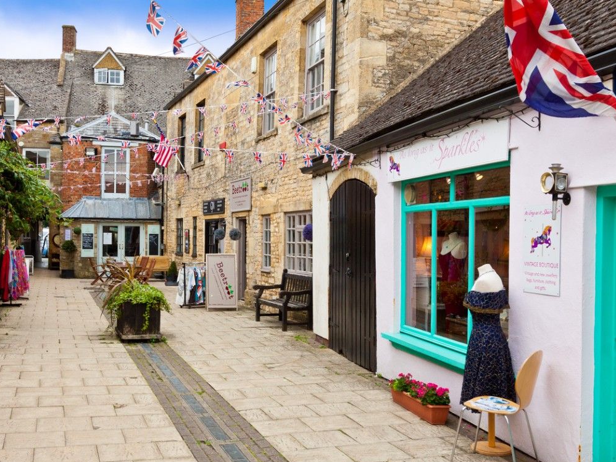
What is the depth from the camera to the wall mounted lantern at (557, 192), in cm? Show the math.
Opposite edges: (558, 163), (553, 220)
Actual size parallel to the image plane: about 39.9 cm
Size in pixels = sqrt((558 - 553)^2 + (220 - 163)^2) = 57 px
Focal length: about 660 px
Depth = focal length * actual size / size in pixels = 660 * 39.9 / 57 = 462.0 cm
